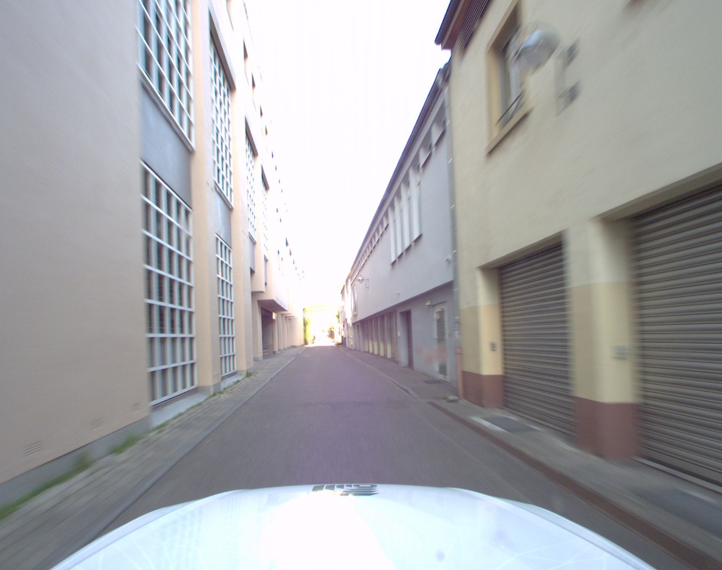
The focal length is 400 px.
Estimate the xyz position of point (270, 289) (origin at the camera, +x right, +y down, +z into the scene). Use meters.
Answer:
(-5.52, 0.32, 23.69)

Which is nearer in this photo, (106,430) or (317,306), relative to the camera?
(106,430)

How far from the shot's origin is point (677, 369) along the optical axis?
4293 millimetres

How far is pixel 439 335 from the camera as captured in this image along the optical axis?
1227cm

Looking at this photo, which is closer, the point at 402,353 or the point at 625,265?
the point at 625,265

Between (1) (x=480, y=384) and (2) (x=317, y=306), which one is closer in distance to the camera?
(1) (x=480, y=384)

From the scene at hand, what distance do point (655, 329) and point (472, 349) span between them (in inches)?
164

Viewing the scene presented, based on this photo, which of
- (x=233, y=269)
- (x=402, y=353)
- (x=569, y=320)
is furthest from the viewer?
(x=402, y=353)

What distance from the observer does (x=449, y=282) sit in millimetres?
10463

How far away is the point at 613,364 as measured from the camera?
488 cm

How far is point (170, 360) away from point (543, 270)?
7092 millimetres

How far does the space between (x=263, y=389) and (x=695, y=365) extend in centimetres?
953

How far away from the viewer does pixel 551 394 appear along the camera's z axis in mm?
6479

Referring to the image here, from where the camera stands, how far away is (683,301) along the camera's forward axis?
14.0ft

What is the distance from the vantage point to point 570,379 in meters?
5.35

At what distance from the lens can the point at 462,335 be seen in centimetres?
923

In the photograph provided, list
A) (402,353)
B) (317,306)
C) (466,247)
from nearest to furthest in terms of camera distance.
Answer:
(466,247) < (402,353) < (317,306)

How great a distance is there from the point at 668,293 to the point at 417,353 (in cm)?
996

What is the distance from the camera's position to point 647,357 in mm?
4719

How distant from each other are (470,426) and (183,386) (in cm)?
604

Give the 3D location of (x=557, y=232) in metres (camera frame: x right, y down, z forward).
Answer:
(2.67, -0.68, 5.73)

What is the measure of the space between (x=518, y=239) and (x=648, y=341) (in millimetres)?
2572

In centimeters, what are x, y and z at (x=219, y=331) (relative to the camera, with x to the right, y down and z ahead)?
(-378, 122, 1022)
